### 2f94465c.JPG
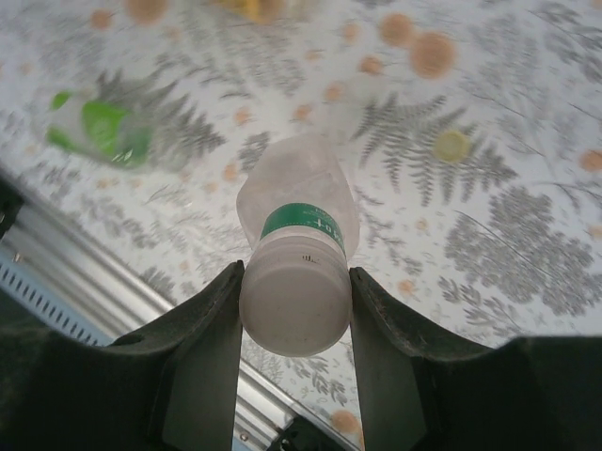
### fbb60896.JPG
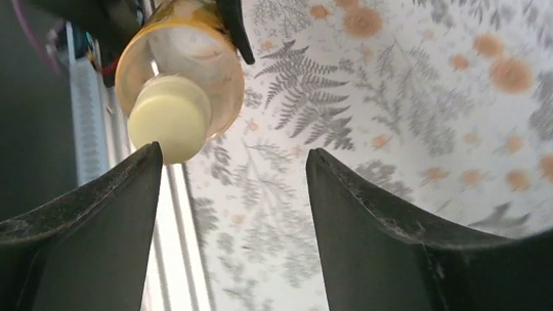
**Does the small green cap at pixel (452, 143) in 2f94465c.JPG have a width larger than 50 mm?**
no

